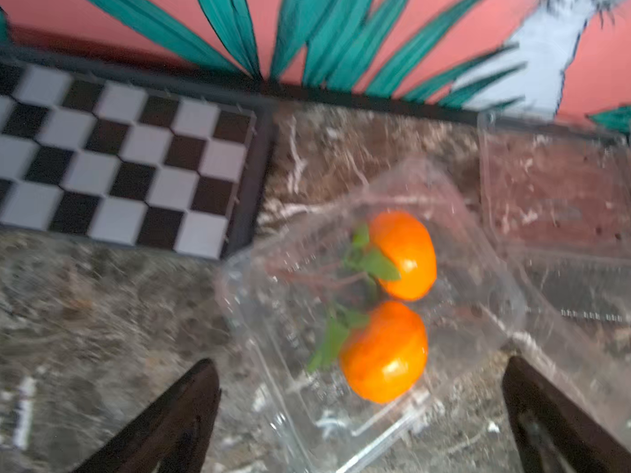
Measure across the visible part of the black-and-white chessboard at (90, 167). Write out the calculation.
Physical size ~ 12.4 cm
Edge pixels: (79, 235), (107, 65)
Apparent size = sqrt((107 - 79)**2 + (235 - 65)**2) = 172 px
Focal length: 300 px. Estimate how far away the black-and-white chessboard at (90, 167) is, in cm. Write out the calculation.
Distance = focal length * physical size / apparent size = 300 * 12.4 / 172 = 21.6 cm
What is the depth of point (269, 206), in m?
0.261
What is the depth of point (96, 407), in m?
0.204
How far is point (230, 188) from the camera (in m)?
0.222
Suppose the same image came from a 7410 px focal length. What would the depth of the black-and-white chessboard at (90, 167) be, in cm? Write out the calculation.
Distance = focal length * physical size / apparent size = 7410 * 12.4 / 172 = 534.2 cm
